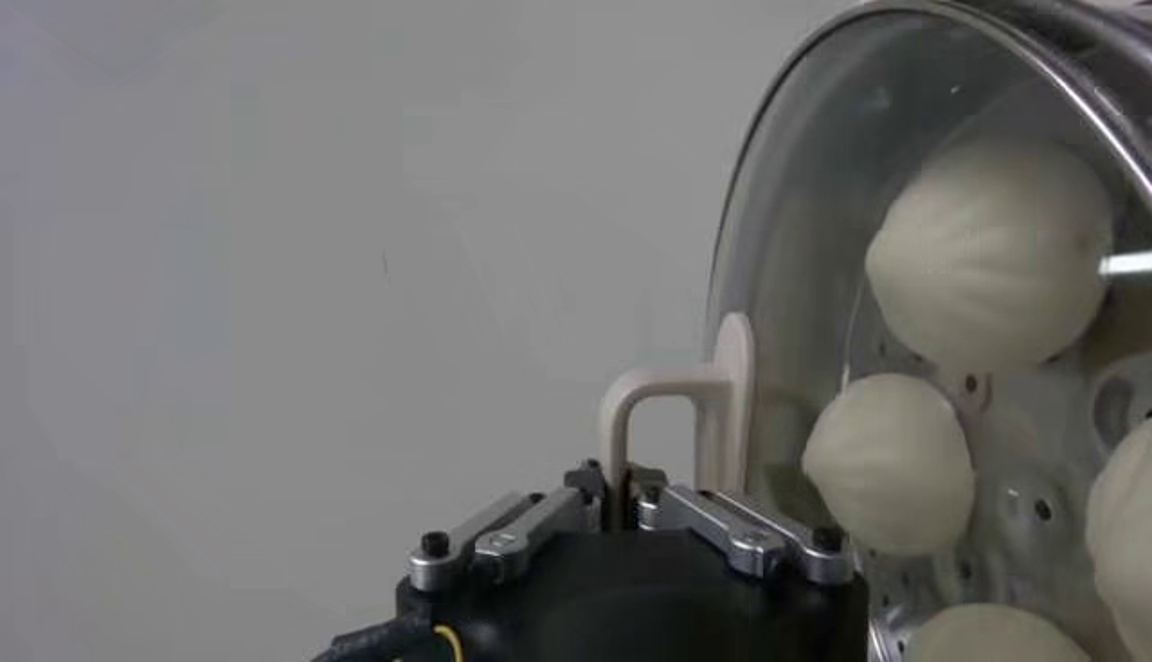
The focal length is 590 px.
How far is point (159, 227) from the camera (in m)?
0.47
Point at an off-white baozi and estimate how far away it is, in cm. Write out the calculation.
Position in the image: (886, 454)
Edge pixels: (829, 510), (958, 427)
Apparent span = √((958 − 829)² + (510 − 427)²) = 153 px
True span ≈ 6.3 cm
Distance from the camera = focal length × true span / apparent span = 590 × 6.3 / 153 = 24.3 cm
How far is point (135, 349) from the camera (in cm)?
47.5
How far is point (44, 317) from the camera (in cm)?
46.9
